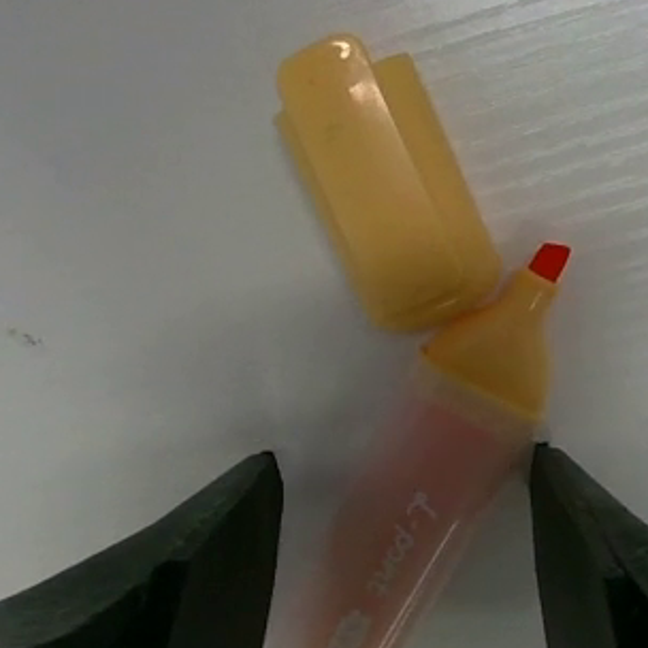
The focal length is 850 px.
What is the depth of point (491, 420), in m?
0.139
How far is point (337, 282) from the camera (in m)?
0.144
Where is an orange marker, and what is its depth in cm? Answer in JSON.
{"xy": [461, 435], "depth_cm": 14.0}
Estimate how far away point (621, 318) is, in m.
0.142
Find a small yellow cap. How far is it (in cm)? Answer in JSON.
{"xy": [357, 122], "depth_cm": 12.4}
